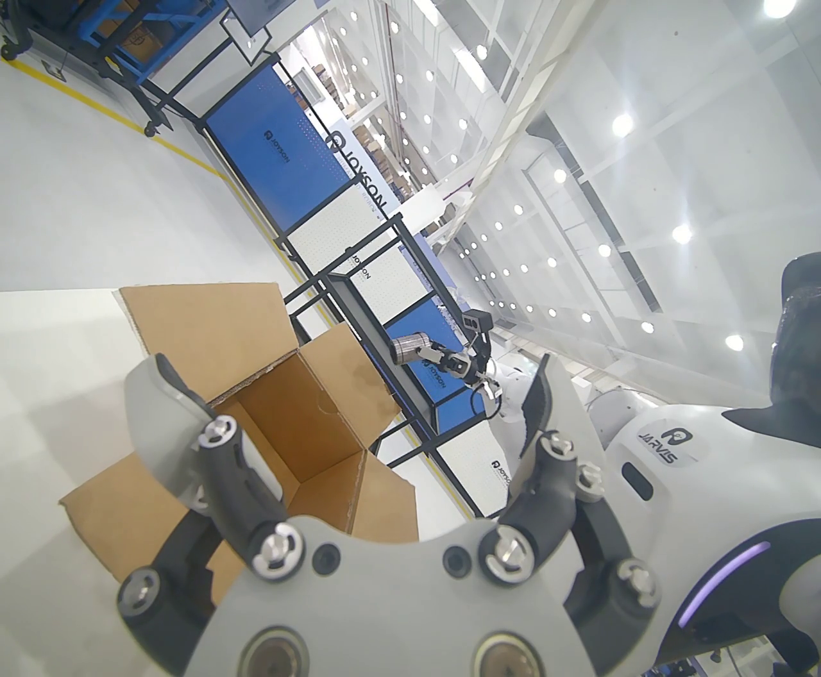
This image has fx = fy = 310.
the white label at column 668, row 440 grip opening (inches) = 3
the box at column 315, row 405 compared to the white label at column 668, row 440, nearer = white label
